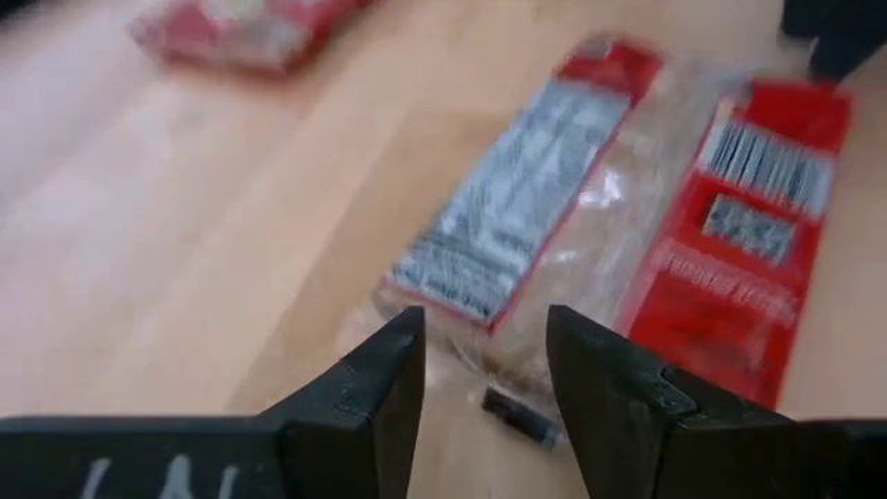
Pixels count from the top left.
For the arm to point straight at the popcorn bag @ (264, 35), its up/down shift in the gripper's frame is 0.082 m up.
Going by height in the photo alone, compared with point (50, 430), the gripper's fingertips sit higher.
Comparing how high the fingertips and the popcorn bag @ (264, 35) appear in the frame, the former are lower.
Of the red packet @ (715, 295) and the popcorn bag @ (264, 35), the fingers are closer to the red packet.
